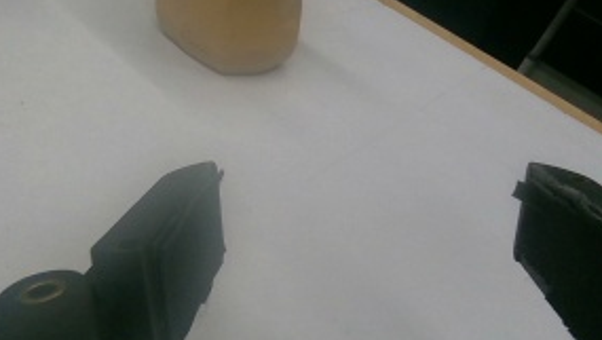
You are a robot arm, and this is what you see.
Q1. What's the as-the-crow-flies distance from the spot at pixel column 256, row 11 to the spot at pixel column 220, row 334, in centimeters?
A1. roughly 16.5 centimeters

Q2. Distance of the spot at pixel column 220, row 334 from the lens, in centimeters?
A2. roughly 14.5 centimeters

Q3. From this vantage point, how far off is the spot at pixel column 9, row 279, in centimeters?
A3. roughly 14.0 centimeters

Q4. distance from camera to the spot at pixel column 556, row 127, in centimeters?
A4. roughly 35.3 centimeters

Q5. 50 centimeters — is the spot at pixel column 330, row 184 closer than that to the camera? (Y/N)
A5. Y

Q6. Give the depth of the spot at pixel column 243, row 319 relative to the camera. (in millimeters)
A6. roughly 151 millimeters

